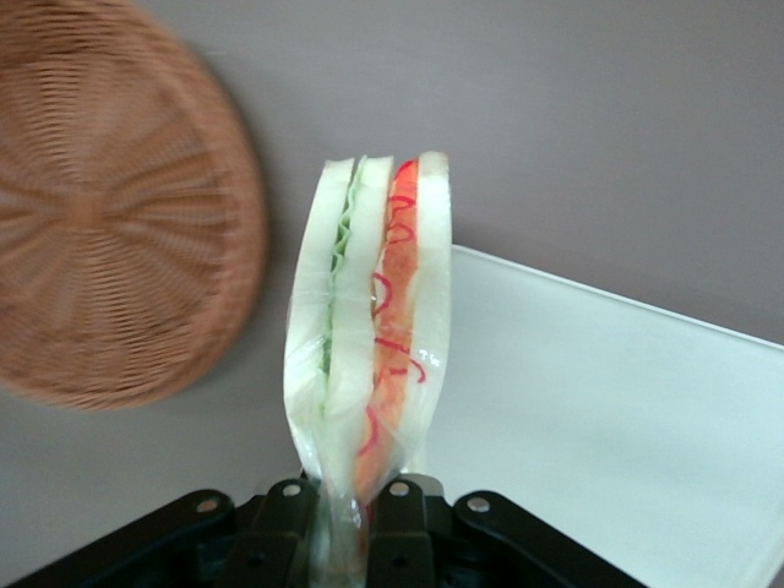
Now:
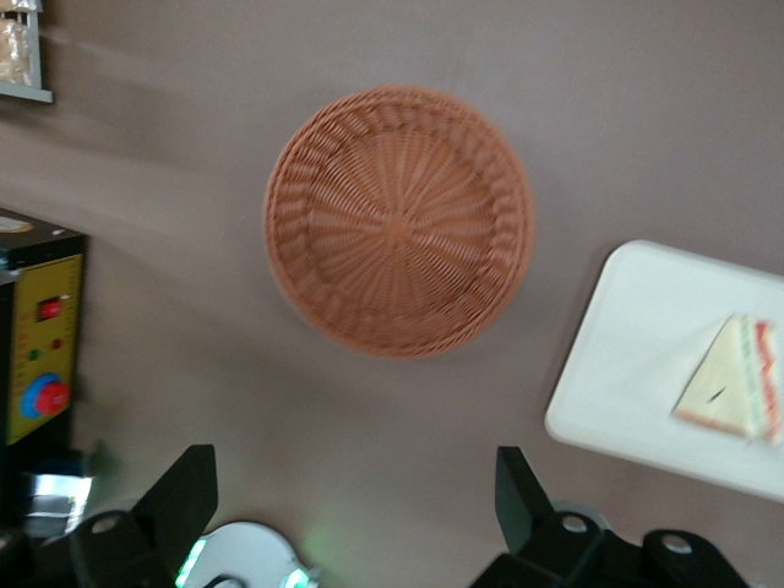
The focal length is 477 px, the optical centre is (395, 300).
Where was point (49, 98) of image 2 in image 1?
out of view
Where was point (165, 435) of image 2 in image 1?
out of view
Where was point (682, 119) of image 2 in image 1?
[504, 55]
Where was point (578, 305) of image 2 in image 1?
hidden
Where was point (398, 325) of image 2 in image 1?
[100, 360]
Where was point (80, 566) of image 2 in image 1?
on the gripper
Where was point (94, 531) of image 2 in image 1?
on the gripper
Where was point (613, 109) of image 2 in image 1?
[398, 36]
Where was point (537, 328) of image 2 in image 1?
hidden
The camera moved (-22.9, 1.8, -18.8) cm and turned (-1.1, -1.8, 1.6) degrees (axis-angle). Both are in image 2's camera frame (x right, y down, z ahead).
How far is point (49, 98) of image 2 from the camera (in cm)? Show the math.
Match in image 1: out of view, so can't triangulate
Depth by eye ≈ 55.8 cm
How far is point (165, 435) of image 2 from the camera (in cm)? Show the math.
Match in image 1: out of view, so can't triangulate
Depth by eye ≈ 68.3 cm
